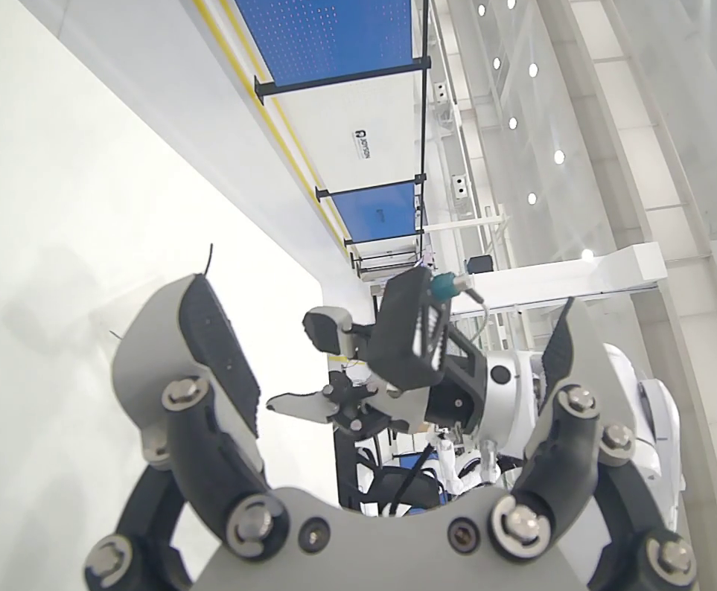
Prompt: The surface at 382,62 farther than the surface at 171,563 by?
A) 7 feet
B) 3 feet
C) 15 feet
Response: A

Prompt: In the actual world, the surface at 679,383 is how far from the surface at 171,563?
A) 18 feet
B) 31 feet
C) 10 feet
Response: A

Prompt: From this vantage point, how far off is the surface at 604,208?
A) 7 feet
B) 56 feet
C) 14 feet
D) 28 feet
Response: C

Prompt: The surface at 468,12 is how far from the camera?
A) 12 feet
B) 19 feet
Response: B

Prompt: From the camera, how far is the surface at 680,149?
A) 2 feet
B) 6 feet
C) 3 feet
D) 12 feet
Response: D

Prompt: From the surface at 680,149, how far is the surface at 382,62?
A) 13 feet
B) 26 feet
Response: A

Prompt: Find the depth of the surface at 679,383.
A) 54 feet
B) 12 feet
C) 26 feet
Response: B

